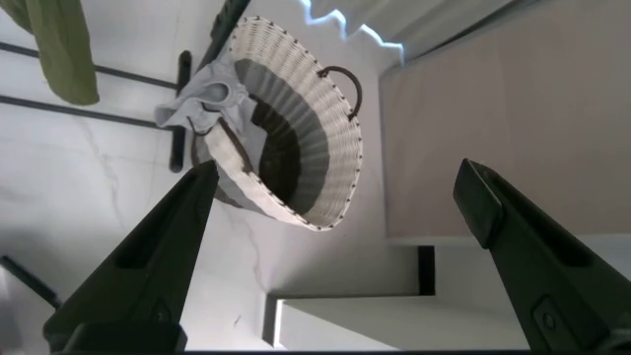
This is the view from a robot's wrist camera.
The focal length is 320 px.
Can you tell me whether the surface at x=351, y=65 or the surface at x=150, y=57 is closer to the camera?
surface at x=150, y=57
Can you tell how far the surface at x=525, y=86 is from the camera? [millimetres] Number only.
1048
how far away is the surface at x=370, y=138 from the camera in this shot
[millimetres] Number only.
1484
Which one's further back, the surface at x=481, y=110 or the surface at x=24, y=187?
surface at x=481, y=110
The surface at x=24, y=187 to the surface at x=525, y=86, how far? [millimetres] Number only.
1511
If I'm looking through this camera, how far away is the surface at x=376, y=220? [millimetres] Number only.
1427
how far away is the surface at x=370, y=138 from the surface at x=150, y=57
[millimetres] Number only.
942
